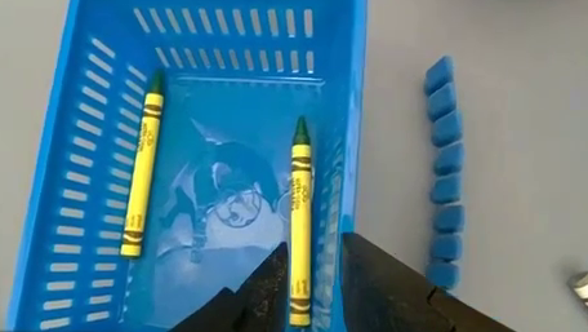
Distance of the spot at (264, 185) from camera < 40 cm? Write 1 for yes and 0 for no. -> 1
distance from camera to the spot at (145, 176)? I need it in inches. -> roughly 7.5 in
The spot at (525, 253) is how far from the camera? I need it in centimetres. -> roughly 18.1 cm
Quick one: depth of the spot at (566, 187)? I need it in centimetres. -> roughly 18.5 cm
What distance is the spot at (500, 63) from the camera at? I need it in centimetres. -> roughly 19.9 cm
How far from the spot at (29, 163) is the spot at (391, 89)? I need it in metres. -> roughly 0.186 m
